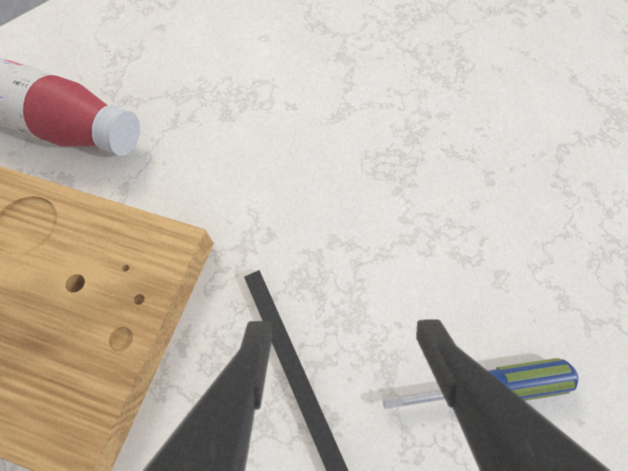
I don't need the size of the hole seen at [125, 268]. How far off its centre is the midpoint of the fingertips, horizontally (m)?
roughly 0.127 m

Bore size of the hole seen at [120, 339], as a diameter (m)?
roughly 0.013 m

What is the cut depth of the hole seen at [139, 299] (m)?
roughly 0.004 m

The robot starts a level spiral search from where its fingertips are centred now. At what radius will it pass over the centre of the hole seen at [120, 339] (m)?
roughly 0.112 m

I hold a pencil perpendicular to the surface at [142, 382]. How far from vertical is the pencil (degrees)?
roughly 90 deg

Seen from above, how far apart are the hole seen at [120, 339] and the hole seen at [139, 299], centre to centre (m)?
roughly 0.022 m

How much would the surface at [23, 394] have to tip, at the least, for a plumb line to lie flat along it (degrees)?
roughly 90 deg

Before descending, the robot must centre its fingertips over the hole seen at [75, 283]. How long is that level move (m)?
roughly 0.149 m

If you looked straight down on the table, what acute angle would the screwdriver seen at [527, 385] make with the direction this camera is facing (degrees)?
roughly 81 deg

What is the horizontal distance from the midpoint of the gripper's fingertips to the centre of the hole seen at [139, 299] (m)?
roughly 0.111 m

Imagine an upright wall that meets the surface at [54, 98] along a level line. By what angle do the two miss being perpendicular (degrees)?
roughly 19 deg

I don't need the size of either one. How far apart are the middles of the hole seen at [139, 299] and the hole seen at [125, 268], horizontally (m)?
roughly 0.021 m

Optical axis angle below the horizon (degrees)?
roughly 67 deg

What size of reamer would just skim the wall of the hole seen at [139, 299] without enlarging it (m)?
roughly 0.006 m

